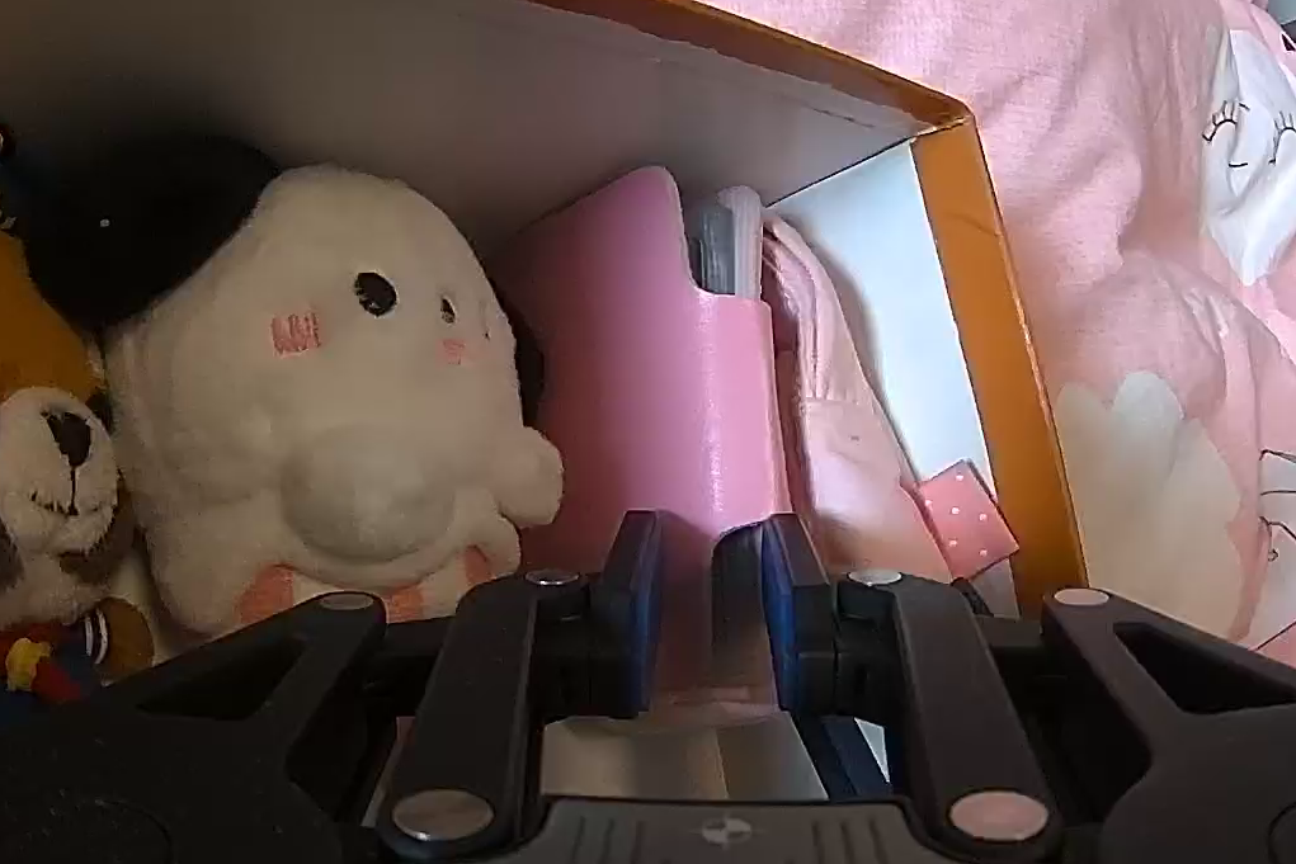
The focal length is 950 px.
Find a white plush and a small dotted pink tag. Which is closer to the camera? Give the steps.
White plush: pixel (338, 381), depth ~ 12.4 cm
Small dotted pink tag: pixel (960, 505), depth ~ 18.0 cm
Depths: 12.4 < 18.0
Closer: white plush
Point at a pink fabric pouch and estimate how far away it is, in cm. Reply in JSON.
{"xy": [833, 381], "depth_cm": 18.3}
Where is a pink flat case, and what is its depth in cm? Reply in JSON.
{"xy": [644, 354], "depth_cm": 16.3}
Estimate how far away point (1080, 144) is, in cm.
28.2
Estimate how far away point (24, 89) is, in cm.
10.0
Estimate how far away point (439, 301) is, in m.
0.141
